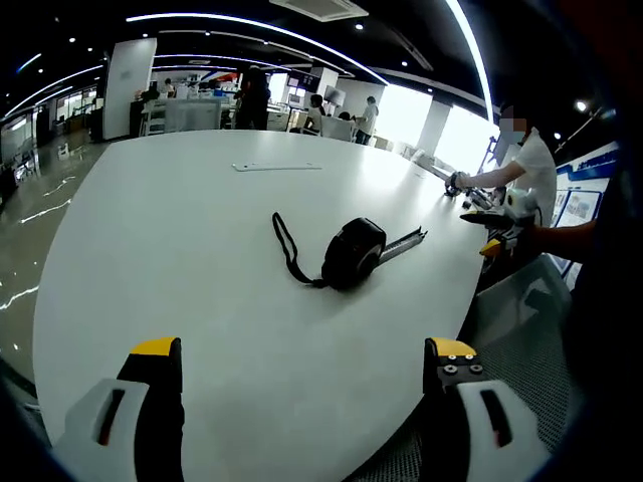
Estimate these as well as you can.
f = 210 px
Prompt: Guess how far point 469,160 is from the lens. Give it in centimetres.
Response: The distance between the lens and point 469,160 is 379.9 centimetres.

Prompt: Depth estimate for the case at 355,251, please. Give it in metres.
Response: The estimated depth of the case at 355,251 from the camera is 0.239 metres.

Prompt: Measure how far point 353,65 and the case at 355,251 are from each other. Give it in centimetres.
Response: The estimated distance from the case at 355,251 to point 353,65 is 695.4 centimetres.

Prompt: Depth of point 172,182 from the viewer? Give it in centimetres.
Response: Point 172,182 appears at a camera distance of 37.5 centimetres.

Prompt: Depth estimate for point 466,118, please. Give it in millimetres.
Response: From where the picture was taken, point 466,118 is about 3455 millimetres away.

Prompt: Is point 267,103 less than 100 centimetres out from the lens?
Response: No.

